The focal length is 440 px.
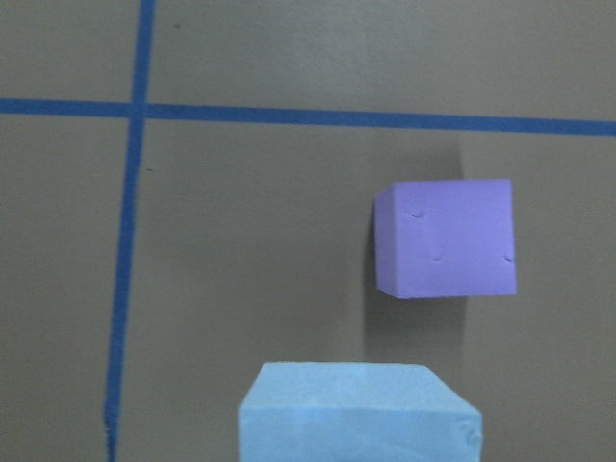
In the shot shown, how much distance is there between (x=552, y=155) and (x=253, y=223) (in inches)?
8.36

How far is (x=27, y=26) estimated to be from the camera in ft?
0.982

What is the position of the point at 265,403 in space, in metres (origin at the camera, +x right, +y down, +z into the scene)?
(-0.013, 0.051, 0.130)

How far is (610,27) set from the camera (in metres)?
0.313

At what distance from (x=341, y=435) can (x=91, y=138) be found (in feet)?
0.854

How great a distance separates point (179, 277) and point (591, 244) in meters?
0.283

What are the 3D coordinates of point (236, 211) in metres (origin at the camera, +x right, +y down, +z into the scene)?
(-0.049, -0.012, 0.300)

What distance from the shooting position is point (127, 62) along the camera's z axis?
0.301 m

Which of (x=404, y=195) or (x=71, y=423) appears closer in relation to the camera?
(x=404, y=195)

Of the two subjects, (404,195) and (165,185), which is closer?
(404,195)

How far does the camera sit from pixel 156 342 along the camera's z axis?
29.4 cm

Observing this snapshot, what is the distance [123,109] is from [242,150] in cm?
8.4

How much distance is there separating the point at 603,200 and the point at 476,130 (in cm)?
10.1

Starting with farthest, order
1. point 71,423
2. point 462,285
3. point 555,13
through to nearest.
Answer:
point 555,13 → point 71,423 → point 462,285

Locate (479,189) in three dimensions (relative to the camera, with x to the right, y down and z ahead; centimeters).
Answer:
(9.5, -2.2, 24.5)

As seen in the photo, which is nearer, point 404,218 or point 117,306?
point 404,218

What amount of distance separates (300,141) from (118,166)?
0.123 m

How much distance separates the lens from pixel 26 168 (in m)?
0.296

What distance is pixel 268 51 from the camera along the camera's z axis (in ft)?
1.002

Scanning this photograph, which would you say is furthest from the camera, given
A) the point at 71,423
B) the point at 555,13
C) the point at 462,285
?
the point at 555,13

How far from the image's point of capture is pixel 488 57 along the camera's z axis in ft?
1.017

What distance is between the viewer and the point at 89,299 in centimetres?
29.3

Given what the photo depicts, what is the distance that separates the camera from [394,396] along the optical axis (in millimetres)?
137
